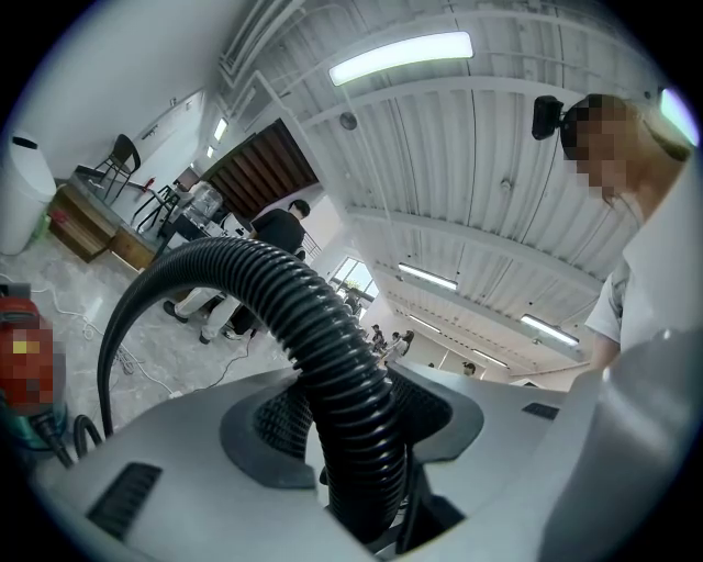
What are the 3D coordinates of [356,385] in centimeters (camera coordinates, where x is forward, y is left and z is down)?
(7.0, -0.3, 4.8)

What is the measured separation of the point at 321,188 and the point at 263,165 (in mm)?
1201

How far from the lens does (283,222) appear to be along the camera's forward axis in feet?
4.783

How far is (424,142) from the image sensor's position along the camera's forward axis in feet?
4.426

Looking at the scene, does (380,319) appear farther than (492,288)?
Yes

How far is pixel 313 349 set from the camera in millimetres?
72

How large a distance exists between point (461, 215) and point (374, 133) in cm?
149.8

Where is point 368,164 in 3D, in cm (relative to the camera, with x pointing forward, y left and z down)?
(204.2, -25.9, -167.6)

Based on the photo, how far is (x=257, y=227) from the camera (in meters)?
1.393

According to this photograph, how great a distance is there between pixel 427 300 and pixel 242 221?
4.875 meters

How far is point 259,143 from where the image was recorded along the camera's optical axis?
211.7 centimetres

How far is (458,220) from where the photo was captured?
191.4 cm

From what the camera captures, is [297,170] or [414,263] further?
[414,263]

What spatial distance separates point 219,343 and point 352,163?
2936 mm

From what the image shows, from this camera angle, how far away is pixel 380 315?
5.713 m

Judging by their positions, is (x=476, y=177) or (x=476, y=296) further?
(x=476, y=296)

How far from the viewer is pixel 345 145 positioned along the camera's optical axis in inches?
76.65

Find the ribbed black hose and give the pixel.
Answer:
(331, 341)
